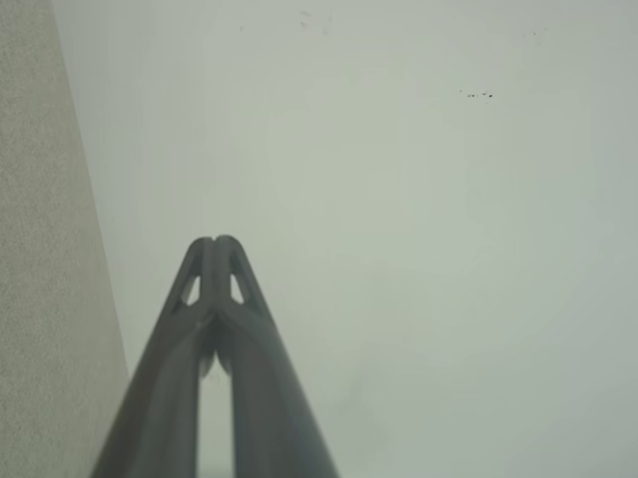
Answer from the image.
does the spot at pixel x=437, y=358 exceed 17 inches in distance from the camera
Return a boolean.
true
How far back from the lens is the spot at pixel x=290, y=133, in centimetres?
roughly 55.8 centimetres
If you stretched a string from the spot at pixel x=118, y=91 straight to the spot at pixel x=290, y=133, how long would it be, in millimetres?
roughly 235 millimetres
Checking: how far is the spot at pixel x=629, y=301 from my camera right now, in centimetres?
roughly 75.2 centimetres
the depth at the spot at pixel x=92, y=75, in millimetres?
roughly 484 millimetres
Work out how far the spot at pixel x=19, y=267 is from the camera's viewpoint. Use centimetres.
roughly 22.7 centimetres
